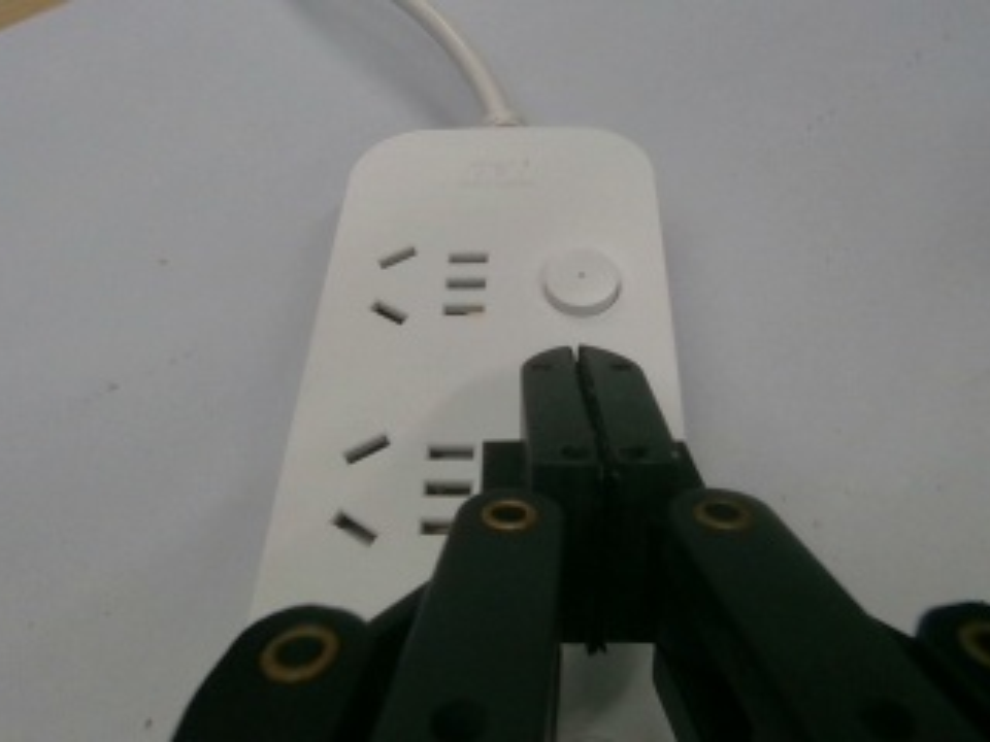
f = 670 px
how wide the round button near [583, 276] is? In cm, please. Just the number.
1.4
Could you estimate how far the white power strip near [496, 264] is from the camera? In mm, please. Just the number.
133
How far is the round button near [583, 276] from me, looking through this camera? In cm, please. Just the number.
12.8
